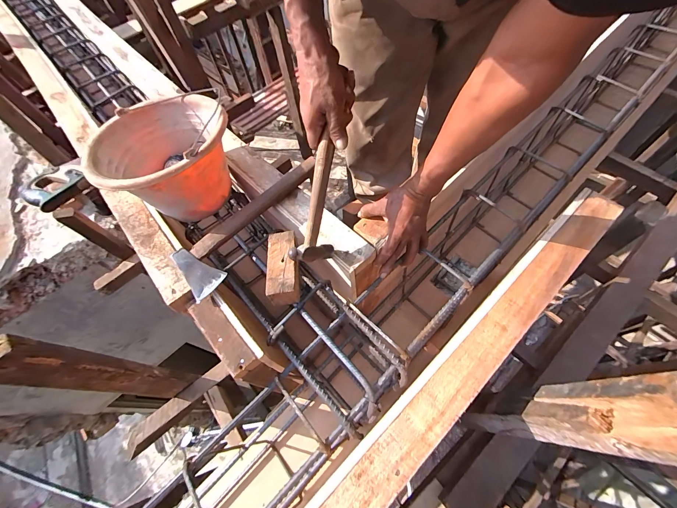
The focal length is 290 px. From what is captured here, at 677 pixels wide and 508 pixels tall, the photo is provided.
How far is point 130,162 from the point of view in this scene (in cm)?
58.1

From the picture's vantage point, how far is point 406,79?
483 millimetres

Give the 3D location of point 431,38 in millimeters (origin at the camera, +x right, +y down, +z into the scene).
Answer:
(140, -325, 438)

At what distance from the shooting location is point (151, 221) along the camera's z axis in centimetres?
57.2

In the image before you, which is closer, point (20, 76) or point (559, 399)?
point (559, 399)

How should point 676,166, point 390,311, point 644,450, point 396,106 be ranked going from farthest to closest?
point 676,166, point 390,311, point 396,106, point 644,450

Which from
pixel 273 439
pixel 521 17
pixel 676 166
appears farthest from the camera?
pixel 676 166

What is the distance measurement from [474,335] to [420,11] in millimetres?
470

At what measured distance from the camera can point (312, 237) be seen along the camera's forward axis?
46.9cm

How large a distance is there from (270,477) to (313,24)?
0.89 m

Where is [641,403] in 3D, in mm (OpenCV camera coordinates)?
(298, 147, 285)

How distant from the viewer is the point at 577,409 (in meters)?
0.34

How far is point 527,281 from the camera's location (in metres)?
0.48

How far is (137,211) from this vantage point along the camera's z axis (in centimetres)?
59.0

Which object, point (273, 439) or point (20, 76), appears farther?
point (20, 76)

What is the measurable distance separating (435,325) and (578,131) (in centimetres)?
108.5

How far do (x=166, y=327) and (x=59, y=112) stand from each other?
1362mm

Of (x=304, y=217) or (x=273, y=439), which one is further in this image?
(x=273, y=439)

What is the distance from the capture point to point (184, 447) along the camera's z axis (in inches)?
53.17

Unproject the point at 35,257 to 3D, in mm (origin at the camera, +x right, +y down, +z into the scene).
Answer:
(-1171, 15, 1121)

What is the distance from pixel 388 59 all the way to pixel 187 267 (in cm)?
47.6

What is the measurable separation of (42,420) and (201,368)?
2.582 ft

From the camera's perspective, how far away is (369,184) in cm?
66.5
